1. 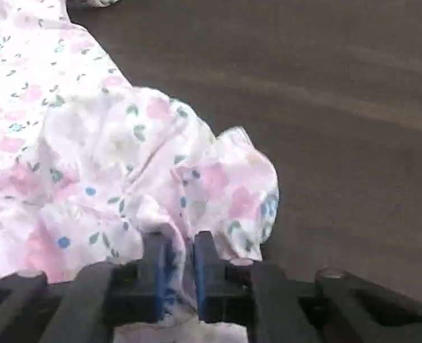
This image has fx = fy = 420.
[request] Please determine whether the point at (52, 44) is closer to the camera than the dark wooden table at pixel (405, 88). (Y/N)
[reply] Y
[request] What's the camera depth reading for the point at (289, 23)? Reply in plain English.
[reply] About 39.8 cm.
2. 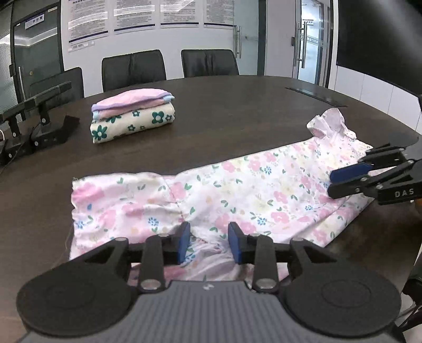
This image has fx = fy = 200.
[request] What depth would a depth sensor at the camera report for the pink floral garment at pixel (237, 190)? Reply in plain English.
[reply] About 19.1 cm from the camera.
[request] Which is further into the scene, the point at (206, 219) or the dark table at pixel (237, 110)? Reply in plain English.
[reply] The dark table at pixel (237, 110) is more distant.
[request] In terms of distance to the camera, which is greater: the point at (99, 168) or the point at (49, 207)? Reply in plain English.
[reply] The point at (99, 168) is deeper.
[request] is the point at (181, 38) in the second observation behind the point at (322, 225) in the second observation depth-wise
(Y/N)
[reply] Y
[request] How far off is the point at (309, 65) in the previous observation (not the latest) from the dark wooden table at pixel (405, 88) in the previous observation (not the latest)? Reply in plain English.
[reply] That's roughly 8.1 cm.
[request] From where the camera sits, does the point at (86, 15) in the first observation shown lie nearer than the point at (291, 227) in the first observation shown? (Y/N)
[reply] N
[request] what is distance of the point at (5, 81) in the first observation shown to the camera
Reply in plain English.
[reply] Somewhere near 22.6 cm.
